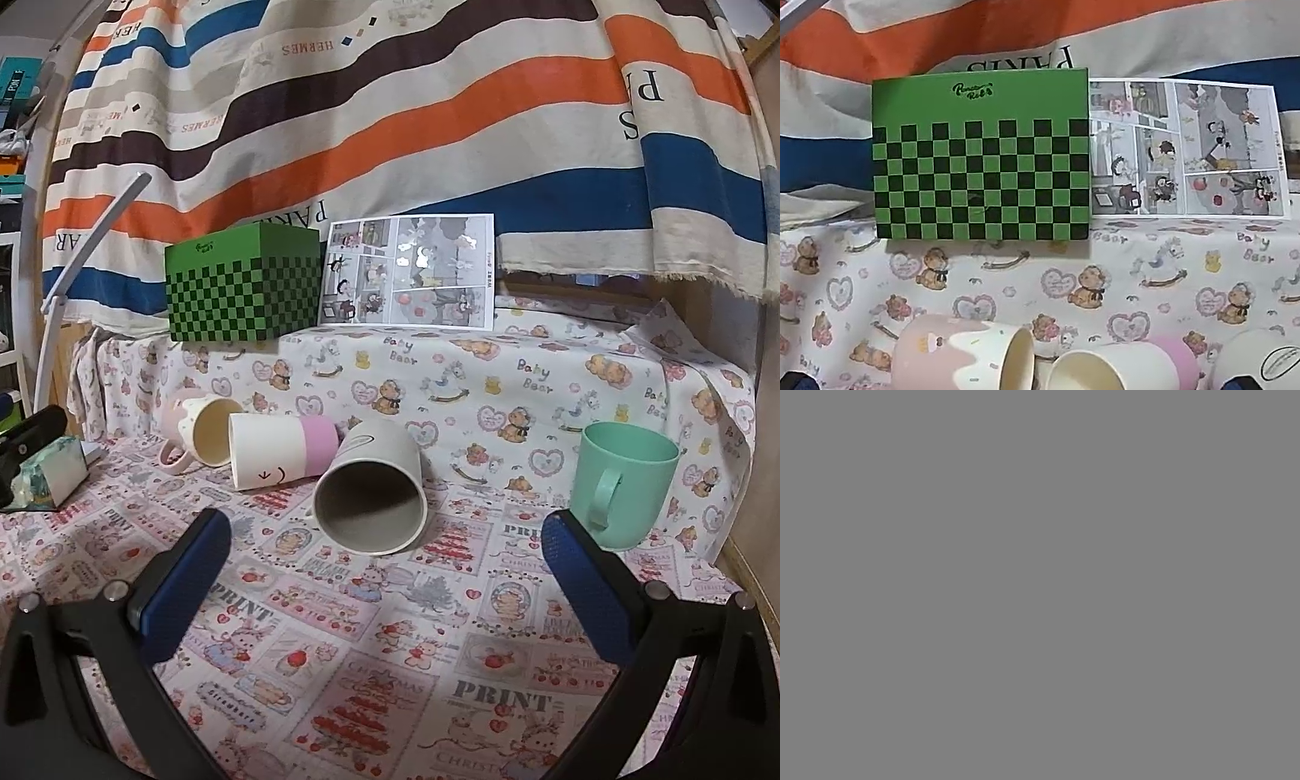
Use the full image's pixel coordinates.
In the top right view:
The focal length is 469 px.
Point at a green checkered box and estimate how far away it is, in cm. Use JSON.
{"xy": [981, 156], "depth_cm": 35.4}
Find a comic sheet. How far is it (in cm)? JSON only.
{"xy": [1194, 149], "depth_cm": 46.2}
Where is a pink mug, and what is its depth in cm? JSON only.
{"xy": [962, 381], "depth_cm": 31.4}
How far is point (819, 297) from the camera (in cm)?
42.1
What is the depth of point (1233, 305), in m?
0.373
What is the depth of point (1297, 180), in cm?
45.9
